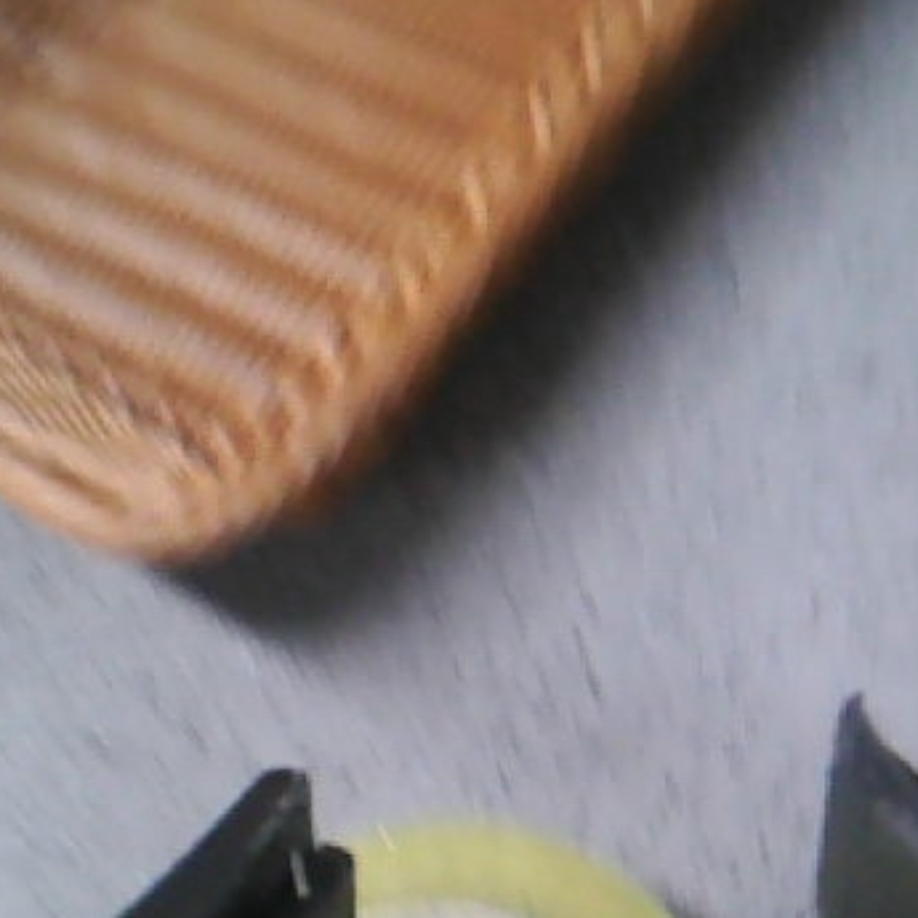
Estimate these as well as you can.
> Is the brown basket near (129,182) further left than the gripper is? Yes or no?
Yes
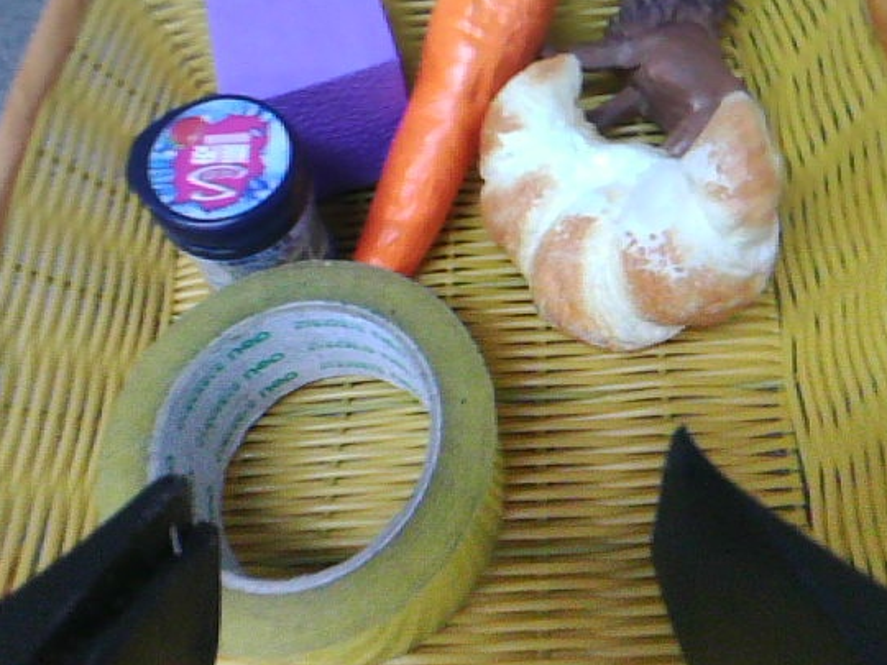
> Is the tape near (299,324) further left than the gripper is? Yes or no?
Yes
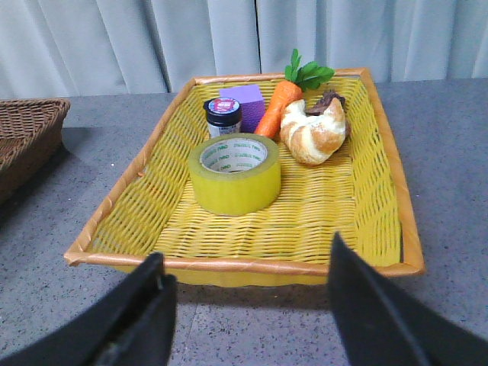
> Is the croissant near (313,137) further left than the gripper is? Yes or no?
No
